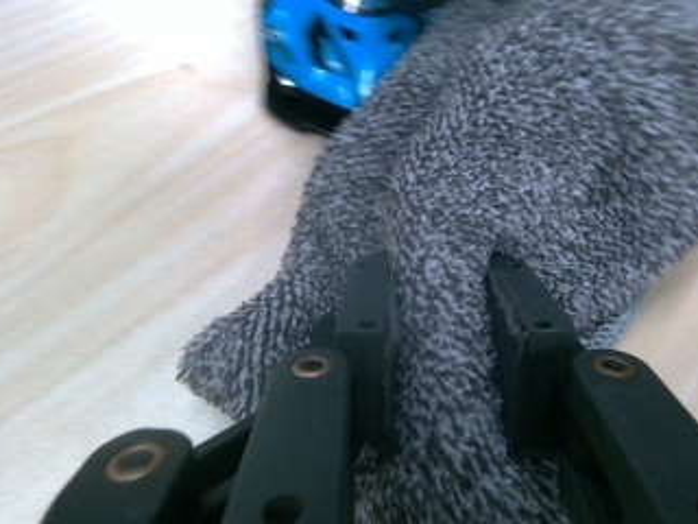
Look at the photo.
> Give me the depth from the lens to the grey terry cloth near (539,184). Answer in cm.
9.6 centimetres
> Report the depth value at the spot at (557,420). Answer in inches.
2.7 inches
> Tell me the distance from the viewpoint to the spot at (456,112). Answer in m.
0.101 metres
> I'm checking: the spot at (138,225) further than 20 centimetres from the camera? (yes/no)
no
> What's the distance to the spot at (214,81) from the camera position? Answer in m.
0.159 metres
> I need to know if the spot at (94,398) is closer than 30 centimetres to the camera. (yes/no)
yes
